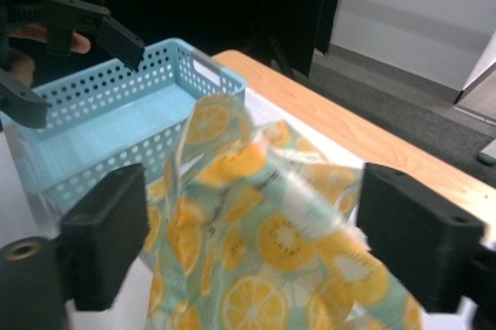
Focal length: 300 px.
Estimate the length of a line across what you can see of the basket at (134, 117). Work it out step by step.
Actual size ≈ 29.6 cm
Opposite edges: (15, 164), (243, 79)
Size in the image = √((243 - 15)² + (164 - 79)²) = 243 px
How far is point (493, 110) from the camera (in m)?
1.335
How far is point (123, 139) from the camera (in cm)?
47.2
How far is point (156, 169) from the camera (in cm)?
39.9
